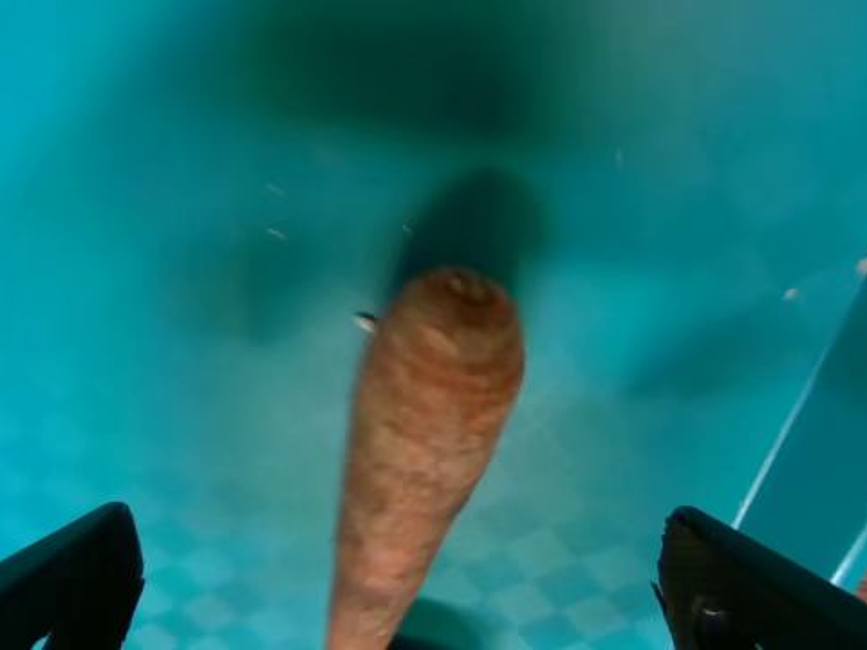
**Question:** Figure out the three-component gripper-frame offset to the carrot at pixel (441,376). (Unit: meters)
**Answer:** right by 0.007 m, then up by 0.029 m, then forward by 0.002 m

